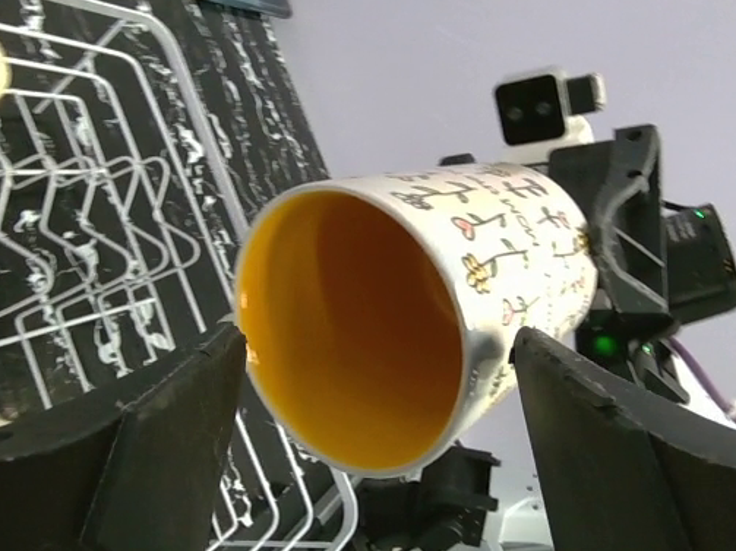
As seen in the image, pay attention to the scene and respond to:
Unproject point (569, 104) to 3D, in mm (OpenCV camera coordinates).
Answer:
(124, -105, 341)

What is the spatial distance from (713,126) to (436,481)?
21.08 inches

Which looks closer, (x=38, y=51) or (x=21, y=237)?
(x=21, y=237)

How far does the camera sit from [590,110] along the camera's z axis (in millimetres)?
342

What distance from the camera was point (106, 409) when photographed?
0.285 feet

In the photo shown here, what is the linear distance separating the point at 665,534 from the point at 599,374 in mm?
37

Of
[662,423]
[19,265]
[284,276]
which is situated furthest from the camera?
[19,265]

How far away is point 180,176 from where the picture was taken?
553 mm

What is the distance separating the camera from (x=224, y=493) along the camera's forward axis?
473mm

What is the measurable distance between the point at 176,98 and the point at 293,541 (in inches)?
17.32

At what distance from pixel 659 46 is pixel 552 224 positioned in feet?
2.061

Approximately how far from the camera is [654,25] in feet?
2.223

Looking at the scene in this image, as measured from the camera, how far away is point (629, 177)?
0.272 m

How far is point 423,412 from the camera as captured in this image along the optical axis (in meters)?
0.184

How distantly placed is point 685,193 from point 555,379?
2.295ft

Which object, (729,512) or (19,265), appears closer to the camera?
(729,512)

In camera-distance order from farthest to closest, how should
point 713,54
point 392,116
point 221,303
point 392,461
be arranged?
1. point 392,116
2. point 713,54
3. point 221,303
4. point 392,461

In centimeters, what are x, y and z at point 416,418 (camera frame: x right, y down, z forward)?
(1.5, 4.5, 18.2)

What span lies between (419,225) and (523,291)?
0.043 metres

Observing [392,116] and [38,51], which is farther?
[392,116]

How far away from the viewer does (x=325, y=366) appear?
0.641 ft

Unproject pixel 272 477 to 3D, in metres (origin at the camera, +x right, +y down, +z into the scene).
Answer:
(-0.086, 0.184, 0.527)

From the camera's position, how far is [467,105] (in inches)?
31.05
